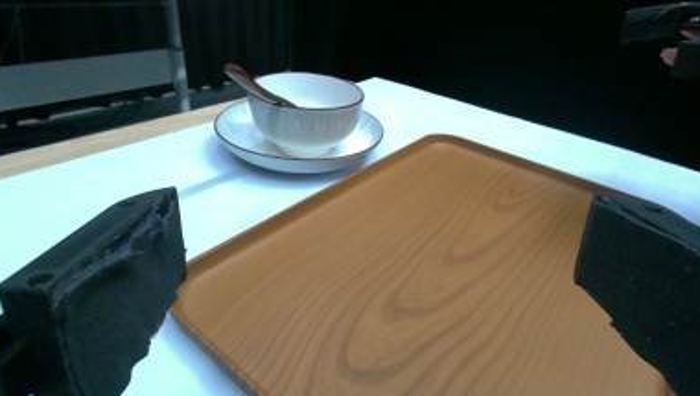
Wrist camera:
Measured point to point, the bowl @ x=308, y=111 and pixel x=118, y=170 are 19.0 cm apart.
The tray @ x=431, y=273 lies at a distance from pixel x=107, y=385 of about 24.5 cm.
Of pixel x=571, y=345 and the bowl @ x=308, y=111, the one sitting further away is the bowl @ x=308, y=111.
Seen from the camera, the tray @ x=431, y=273 lies further off than pixel x=256, y=347 by about 6.9 cm.
Looking at pixel x=540, y=293 and pixel x=118, y=170, the one further back is pixel x=118, y=170.
The camera's distance to pixel x=363, y=214 comes out to 34.1 cm.
Out of pixel x=695, y=13 and pixel x=107, y=385, closest to the camera is pixel x=107, y=385.
